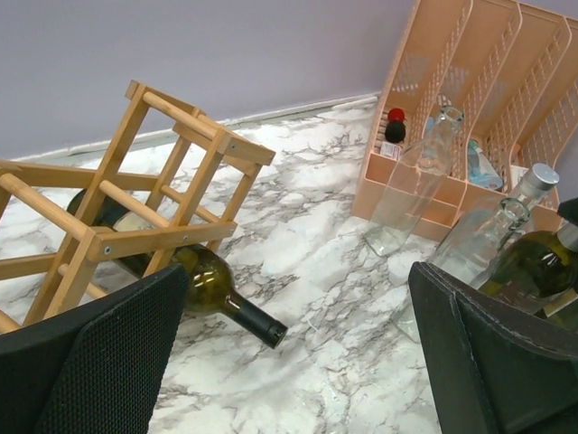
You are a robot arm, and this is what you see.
**In top-left-origin pixel coordinates, would checking whether the y of the wine bottle at 537,267 exceeds the y of the silver lid at 540,176 return true?
A. no
B. yes**
B

**If you faced the camera, which of your ears, right or left, would be farther from the wine bottle at 537,267?
A. left
B. right**
B

